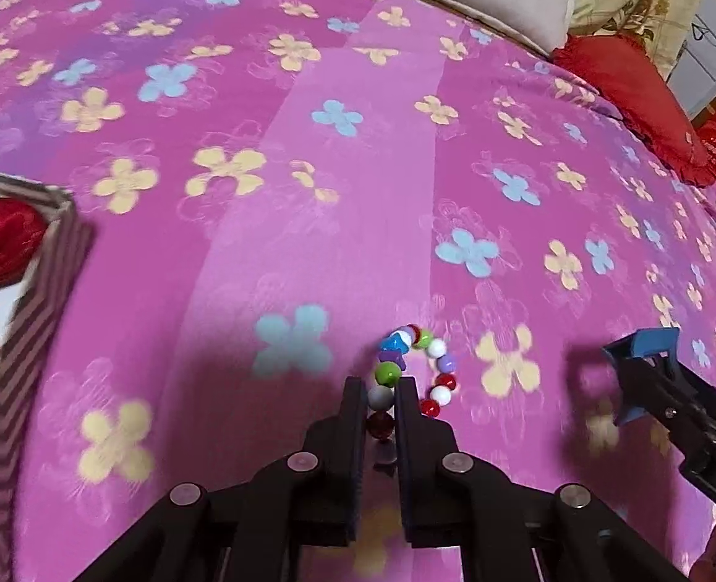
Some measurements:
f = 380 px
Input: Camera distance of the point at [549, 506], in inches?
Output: Estimated at 2.4 in.
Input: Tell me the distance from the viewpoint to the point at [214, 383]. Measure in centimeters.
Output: Estimated at 14.8 cm.
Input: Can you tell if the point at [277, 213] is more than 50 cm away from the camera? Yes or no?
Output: no
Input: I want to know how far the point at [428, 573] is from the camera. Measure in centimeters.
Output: 13.2 cm or so.
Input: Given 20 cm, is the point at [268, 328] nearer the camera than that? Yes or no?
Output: yes
